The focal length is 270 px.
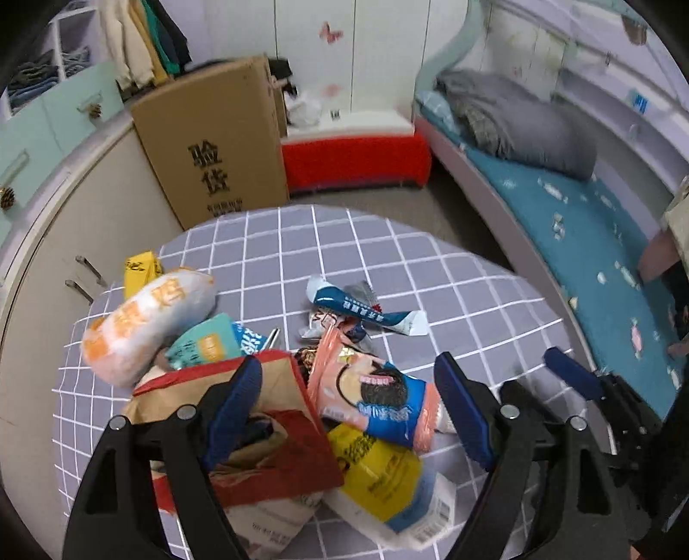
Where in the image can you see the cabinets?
(51,206)

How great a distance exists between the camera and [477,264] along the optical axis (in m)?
0.246

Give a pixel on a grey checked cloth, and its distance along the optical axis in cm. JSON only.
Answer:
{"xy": [452, 275], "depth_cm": 23.8}

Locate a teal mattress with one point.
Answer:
[581, 224]

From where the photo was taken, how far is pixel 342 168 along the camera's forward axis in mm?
1260

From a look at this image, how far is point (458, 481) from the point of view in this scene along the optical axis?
0.463 ft

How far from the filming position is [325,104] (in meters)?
1.241

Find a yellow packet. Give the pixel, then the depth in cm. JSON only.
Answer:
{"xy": [374, 469], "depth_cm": 11.6}

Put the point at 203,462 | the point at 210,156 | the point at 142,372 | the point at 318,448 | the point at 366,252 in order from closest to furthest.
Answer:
1. the point at 203,462
2. the point at 318,448
3. the point at 142,372
4. the point at 366,252
5. the point at 210,156

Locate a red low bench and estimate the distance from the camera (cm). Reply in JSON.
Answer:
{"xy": [357, 159], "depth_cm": 123.4}

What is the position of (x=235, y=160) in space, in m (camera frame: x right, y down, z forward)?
(-0.382, -0.432, 0.767)

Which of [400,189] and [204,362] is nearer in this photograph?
[204,362]

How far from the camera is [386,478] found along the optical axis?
11.3 centimetres

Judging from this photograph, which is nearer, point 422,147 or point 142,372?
point 142,372

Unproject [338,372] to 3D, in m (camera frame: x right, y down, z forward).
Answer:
(-0.006, 0.051, 0.152)

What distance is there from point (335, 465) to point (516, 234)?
36.67 inches

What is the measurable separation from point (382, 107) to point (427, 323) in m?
1.556

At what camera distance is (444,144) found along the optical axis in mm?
1120

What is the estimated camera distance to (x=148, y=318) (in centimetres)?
14.2

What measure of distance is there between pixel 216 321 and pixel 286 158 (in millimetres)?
1199

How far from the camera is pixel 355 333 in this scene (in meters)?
0.192

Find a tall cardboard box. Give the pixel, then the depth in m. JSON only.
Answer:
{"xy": [215, 142], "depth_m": 0.688}

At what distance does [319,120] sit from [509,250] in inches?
43.73
